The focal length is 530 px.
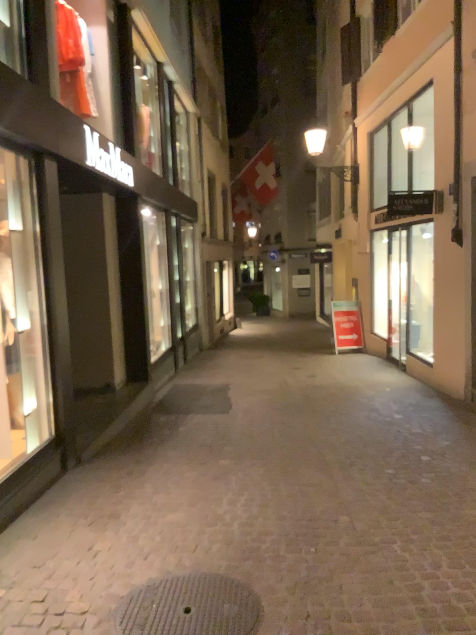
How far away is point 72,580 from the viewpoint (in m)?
2.83

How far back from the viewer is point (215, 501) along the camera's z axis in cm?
382

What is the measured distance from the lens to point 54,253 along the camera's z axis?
4.40 m

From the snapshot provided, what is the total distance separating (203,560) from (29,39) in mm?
3963

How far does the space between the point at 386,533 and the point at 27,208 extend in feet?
11.3

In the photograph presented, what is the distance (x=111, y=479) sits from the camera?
4.26 metres

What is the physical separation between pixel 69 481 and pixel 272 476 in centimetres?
161

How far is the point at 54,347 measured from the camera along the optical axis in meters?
4.45

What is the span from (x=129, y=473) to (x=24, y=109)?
289cm

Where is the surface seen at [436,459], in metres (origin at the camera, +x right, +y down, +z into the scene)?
(1.69, 1.26, 4.53)

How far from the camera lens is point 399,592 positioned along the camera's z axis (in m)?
2.69

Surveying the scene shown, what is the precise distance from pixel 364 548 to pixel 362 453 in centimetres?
167

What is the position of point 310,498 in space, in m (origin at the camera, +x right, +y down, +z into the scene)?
(0.53, 1.36, 3.85)

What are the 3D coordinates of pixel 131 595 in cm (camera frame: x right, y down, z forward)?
(-54, 144, 270)

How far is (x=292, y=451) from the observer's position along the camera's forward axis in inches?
193

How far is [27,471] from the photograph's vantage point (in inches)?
150

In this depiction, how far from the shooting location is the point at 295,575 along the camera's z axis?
9.38 ft
